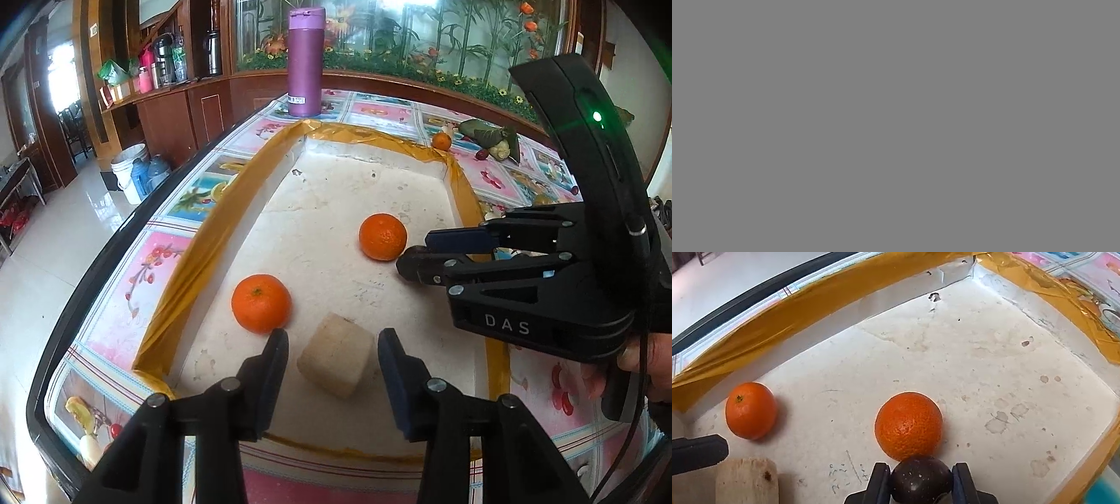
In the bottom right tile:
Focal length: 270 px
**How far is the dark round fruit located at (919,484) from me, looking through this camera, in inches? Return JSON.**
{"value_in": 4.3}

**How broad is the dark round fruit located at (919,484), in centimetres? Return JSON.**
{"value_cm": 2.7}

